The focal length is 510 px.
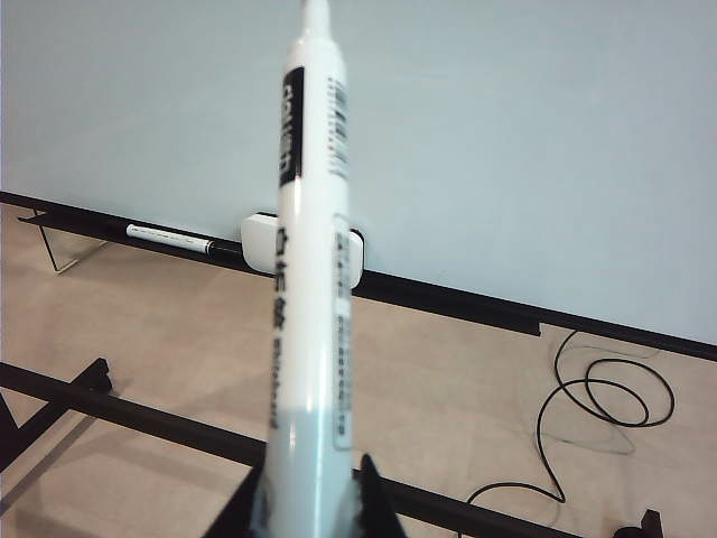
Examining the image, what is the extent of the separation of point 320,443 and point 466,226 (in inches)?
15.57

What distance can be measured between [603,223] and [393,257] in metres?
0.189

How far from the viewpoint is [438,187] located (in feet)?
1.486

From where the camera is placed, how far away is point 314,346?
92 millimetres

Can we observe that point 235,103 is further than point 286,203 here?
Yes

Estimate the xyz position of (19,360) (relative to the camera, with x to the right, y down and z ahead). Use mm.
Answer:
(-935, 252, 1384)

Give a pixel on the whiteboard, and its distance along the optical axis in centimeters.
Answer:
(539, 135), 40.3 centimeters

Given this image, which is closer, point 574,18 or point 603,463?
point 574,18

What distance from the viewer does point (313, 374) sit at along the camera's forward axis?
0.294 feet

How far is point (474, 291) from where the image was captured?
495 mm

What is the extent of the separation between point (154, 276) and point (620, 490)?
4.853ft

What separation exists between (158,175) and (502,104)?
1.200 ft

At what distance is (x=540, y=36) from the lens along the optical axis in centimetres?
36.9

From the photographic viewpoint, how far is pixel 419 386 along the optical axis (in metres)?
1.323

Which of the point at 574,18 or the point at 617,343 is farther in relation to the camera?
the point at 617,343

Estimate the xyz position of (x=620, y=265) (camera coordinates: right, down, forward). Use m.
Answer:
(0.217, -0.002, 0.435)

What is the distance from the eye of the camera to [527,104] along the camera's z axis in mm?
395

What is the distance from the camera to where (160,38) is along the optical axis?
47.0 cm

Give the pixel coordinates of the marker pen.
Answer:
[308,281]
